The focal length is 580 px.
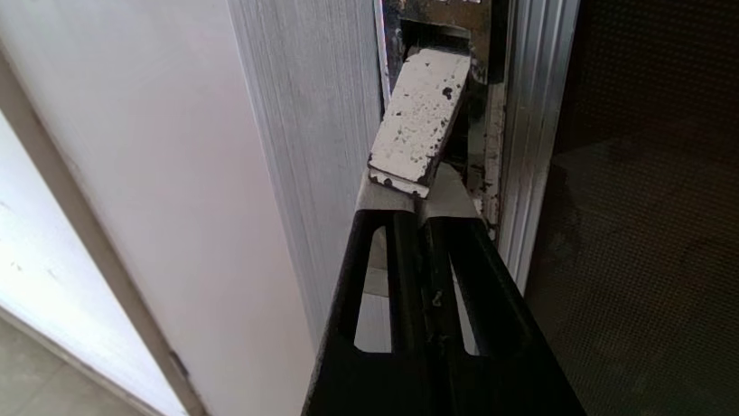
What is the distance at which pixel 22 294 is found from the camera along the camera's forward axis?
1500mm

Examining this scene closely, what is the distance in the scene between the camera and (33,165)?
814 millimetres

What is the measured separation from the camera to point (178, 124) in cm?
58.7

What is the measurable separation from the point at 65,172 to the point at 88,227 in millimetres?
112

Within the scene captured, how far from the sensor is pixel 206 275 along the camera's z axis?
82.5 cm

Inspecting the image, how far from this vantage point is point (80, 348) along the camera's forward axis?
61.59 inches

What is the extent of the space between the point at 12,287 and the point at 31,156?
0.879 metres

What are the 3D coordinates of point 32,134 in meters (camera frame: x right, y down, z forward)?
(-0.463, -0.101, 0.790)

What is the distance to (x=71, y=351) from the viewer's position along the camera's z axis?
5.498 feet

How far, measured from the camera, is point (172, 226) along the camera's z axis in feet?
2.527

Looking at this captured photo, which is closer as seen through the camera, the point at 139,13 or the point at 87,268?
the point at 139,13

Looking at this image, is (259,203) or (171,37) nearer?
(171,37)

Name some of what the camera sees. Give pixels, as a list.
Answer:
- worn silver latch lever (419,117)

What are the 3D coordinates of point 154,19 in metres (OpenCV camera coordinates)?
(-0.183, -0.160, 0.490)

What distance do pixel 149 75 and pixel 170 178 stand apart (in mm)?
158

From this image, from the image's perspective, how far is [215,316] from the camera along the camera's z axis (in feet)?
2.990

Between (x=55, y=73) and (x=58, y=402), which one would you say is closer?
(x=55, y=73)

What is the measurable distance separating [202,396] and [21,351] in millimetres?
857
